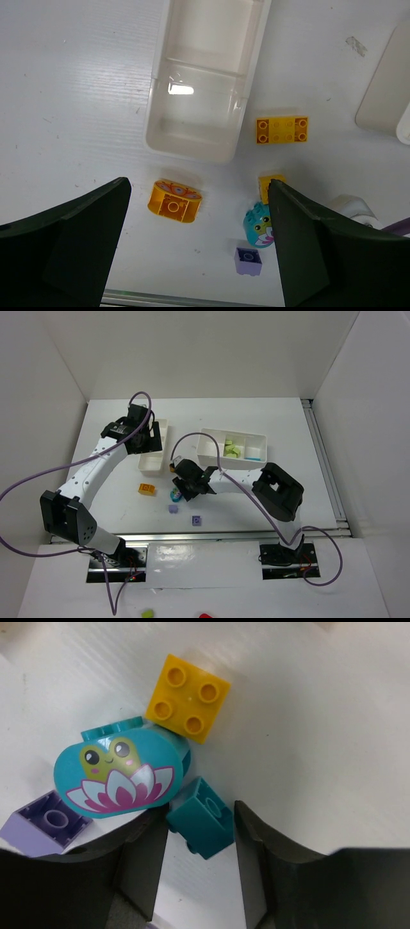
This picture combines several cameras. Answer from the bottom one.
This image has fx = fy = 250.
distance camera to the yellow four-stud brick near (x=187, y=698) ... 4.6 in
the spot at pixel (x=32, y=661) / the yellow four-stud brick near (x=187, y=698) distance ... 3.5 in
the spot at pixel (x=166, y=661) camera distance ... 4.4 in
the purple brick near (x=45, y=822) camera range ... 5.4 in
